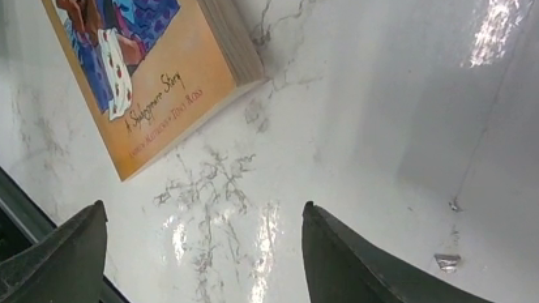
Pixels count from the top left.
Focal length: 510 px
Tell me whether the jaws would still fall short of the tan book once pushed 17 centimetres along their axis. Answer yes or no.
no
how much left or right till im lined up with the tan book
Measure in centimeters.
2.2 centimetres to the left
